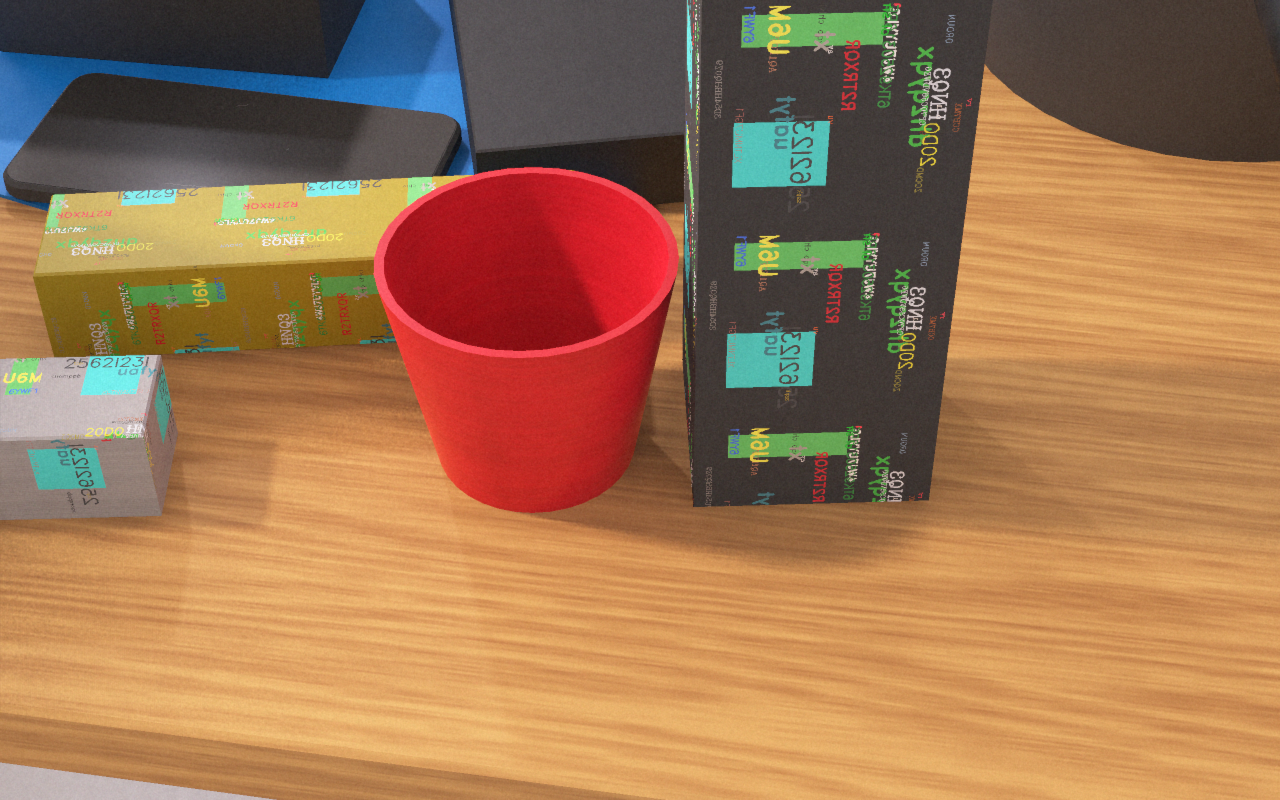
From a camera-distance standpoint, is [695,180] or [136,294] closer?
[695,180]

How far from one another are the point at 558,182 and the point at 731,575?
13.5 centimetres

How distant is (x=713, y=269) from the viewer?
22.48 inches

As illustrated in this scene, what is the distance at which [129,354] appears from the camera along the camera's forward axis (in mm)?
687

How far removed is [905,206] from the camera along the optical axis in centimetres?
55.8

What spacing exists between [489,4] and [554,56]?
0.046 meters

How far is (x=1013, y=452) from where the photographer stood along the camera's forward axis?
65.4cm

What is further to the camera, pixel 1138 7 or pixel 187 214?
pixel 1138 7

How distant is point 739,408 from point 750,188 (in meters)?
0.081

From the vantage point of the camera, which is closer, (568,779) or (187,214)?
(568,779)

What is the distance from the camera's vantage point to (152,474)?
24.50 inches

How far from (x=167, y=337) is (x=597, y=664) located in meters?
0.199

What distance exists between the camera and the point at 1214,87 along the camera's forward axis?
748 mm

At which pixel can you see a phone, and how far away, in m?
[218, 140], 0.767 m

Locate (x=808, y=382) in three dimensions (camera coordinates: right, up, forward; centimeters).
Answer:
(5.0, 0.5, 60.1)

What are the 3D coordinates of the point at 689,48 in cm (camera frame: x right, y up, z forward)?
(1.4, 10.0, 58.1)

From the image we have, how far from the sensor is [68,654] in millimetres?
593

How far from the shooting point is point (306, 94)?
0.804 metres
